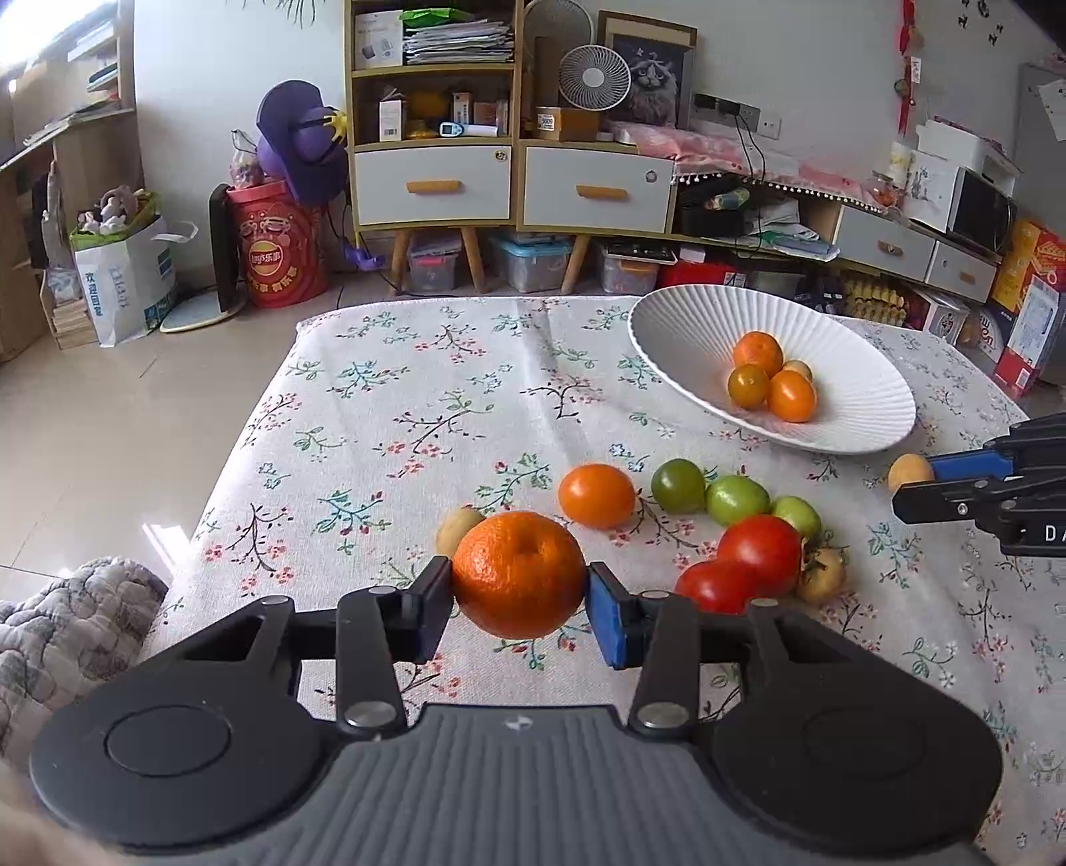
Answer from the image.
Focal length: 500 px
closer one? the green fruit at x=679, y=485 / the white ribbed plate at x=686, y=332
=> green fruit
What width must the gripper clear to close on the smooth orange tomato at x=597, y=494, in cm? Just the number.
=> 3.6
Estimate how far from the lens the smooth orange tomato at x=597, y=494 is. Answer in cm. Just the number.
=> 22.2
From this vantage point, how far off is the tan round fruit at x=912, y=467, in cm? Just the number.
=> 17.1
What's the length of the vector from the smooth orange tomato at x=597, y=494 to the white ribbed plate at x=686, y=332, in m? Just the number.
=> 0.182
